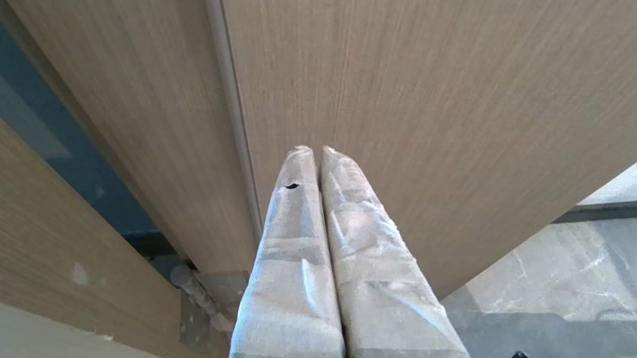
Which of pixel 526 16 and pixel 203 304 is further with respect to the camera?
pixel 203 304

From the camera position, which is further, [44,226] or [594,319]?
[594,319]

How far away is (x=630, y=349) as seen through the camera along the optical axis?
0.708m

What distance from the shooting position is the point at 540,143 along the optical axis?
212 mm

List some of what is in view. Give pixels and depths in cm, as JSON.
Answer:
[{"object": "wooden panel", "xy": [461, 64], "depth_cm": 15.4}]

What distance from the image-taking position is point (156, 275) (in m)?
0.327

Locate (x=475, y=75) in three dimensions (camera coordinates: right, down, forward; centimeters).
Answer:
(5.1, -3.4, 16.0)

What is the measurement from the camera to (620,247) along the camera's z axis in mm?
778

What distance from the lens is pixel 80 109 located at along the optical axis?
6.89 inches

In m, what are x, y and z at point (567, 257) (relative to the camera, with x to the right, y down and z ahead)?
(0.387, 0.124, 0.765)

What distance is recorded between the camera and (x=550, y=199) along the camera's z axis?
27.7 cm

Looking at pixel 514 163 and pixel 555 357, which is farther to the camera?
pixel 555 357

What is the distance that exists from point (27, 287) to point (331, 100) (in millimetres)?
134

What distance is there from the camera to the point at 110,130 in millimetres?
190

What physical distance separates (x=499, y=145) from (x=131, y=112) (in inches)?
6.10

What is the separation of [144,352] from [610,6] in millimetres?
308

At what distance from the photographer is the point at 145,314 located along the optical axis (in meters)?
0.300

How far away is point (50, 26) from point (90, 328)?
0.486 ft
